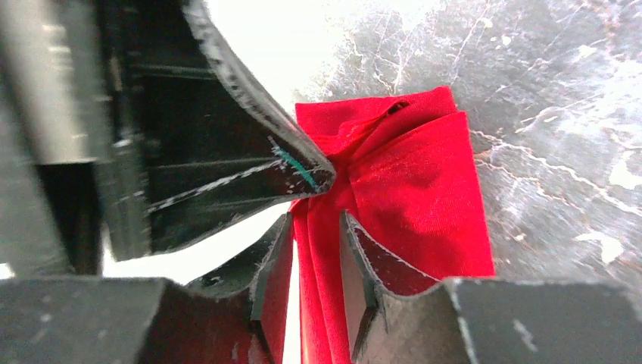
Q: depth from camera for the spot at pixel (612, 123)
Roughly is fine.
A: 4 inches
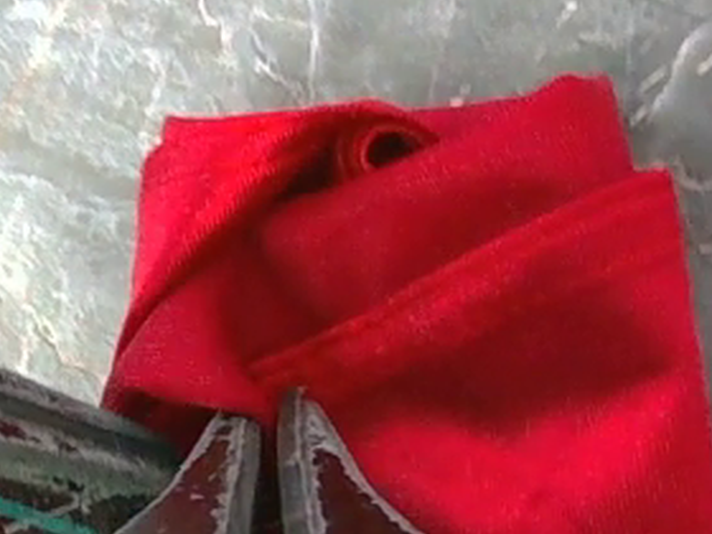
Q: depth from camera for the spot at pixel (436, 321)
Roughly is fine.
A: 5 inches
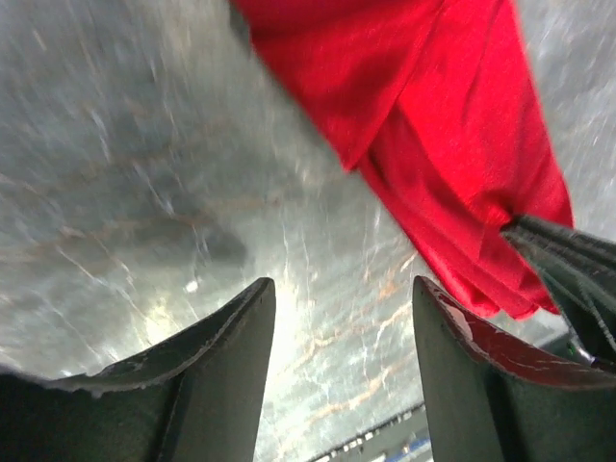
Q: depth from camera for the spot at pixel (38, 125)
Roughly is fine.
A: 4 inches
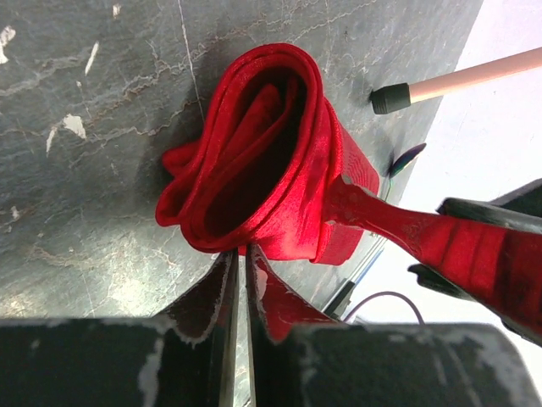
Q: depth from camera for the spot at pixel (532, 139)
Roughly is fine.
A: 22 inches
